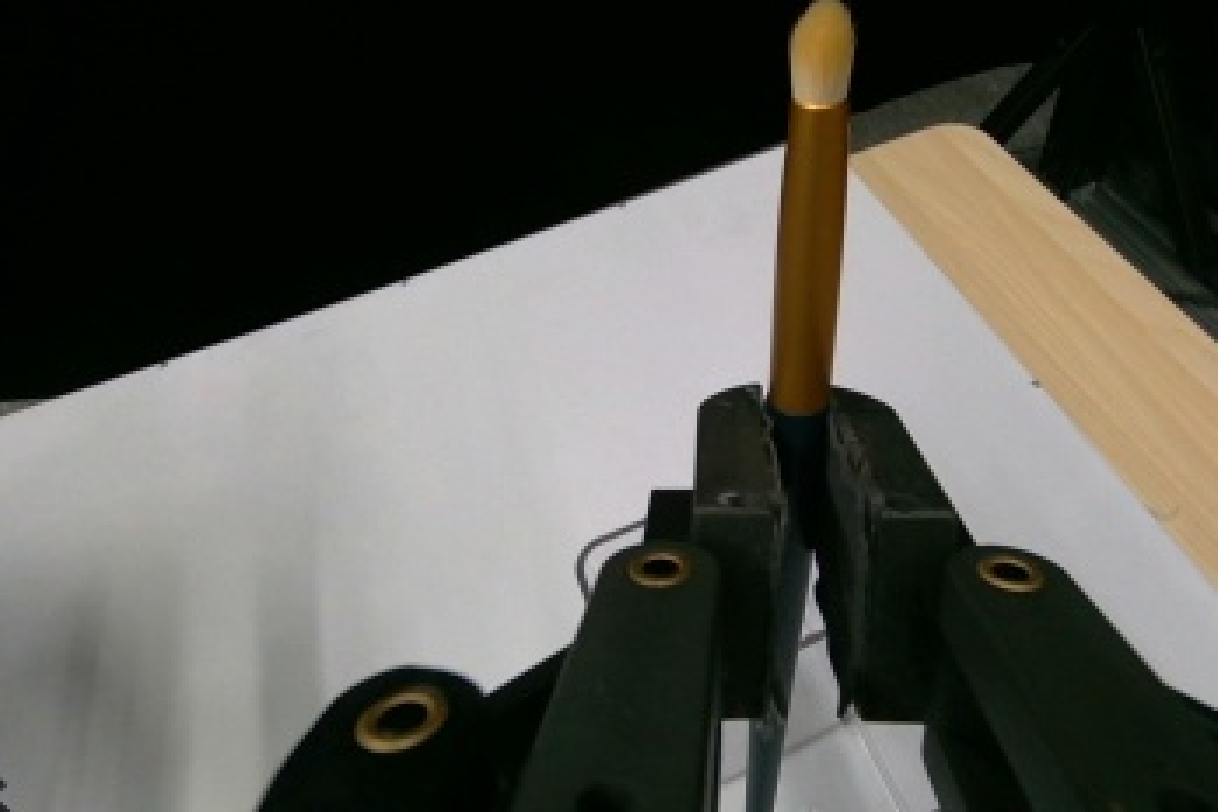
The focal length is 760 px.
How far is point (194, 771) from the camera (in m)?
0.267
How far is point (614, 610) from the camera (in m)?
0.064
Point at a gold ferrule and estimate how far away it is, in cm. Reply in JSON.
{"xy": [813, 173], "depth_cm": 8.2}
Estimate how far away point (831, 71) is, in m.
0.077
